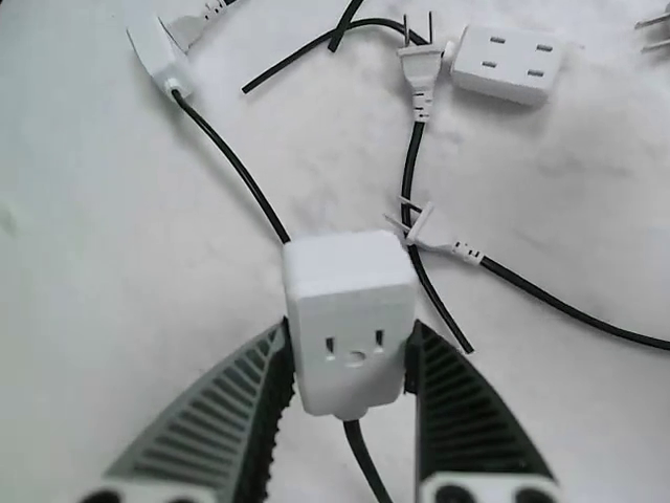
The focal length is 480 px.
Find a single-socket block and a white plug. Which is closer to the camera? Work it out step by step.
Single-socket block: at (349, 289), depth: about 10.9 cm
White plug: at (436, 236), depth: about 23.7 cm
Comparison: 10.9 < 23.7
Closer to the camera: single-socket block
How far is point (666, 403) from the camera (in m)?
0.215
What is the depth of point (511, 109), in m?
0.228
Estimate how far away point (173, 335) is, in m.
0.281
